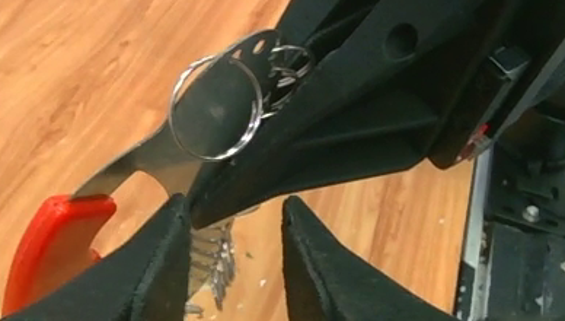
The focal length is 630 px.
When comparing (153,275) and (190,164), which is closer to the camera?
(153,275)

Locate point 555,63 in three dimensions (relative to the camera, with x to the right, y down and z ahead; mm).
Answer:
(75, -27, 179)

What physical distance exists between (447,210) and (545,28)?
1.289 ft

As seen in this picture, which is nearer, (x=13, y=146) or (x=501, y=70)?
(x=501, y=70)

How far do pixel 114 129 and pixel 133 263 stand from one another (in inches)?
19.15

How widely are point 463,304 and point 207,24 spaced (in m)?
0.396

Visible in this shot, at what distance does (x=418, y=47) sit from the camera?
0.509 feet

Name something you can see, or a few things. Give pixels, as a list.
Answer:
- keyring (216, 108)
- toothed silver blade (220, 263)

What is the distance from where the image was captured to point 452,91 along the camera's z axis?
180 millimetres

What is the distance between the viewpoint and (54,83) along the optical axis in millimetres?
598

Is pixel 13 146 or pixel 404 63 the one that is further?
pixel 13 146

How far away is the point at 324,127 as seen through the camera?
180mm

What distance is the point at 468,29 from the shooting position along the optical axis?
0.538 ft

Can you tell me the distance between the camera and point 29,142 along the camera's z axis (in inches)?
21.35

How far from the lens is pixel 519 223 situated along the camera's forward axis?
538 millimetres

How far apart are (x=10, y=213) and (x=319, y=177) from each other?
371 millimetres

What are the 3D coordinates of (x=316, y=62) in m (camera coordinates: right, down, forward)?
(0.009, -0.027, 0.174)

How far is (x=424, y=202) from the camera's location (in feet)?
1.810
